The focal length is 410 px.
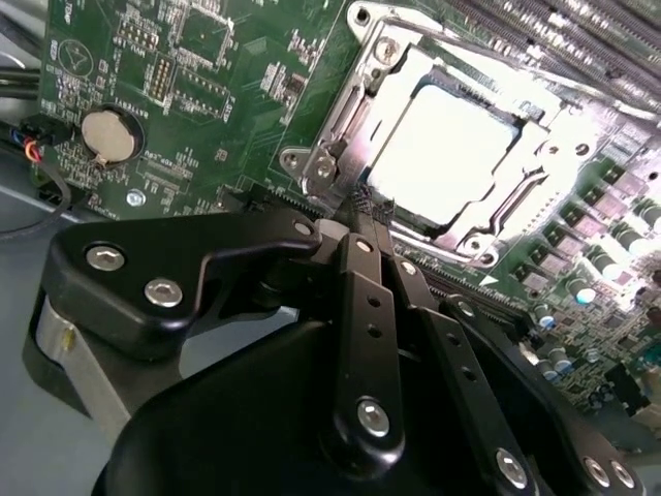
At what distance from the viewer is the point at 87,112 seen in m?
0.153

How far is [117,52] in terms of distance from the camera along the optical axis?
0.472ft

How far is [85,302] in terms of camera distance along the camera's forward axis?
6.8cm

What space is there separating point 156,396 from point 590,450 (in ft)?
0.271

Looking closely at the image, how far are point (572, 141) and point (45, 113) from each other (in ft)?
0.655

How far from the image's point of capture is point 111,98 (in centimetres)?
15.3

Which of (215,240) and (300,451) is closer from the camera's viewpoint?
(300,451)

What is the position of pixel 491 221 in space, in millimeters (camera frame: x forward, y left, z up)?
(165, -66, 10)

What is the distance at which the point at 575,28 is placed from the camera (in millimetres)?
130

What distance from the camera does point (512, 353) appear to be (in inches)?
4.16

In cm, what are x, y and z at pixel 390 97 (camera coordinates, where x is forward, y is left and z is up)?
(14.0, -2.1, 5.1)

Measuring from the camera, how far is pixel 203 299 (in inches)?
3.60

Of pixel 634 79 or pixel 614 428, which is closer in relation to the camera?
pixel 634 79

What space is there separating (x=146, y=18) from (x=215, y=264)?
0.337ft

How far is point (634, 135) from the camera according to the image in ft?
0.484

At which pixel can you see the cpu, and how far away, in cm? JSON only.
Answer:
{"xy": [444, 155], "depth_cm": 14.8}

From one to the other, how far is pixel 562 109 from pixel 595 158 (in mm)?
26

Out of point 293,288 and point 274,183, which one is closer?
point 293,288
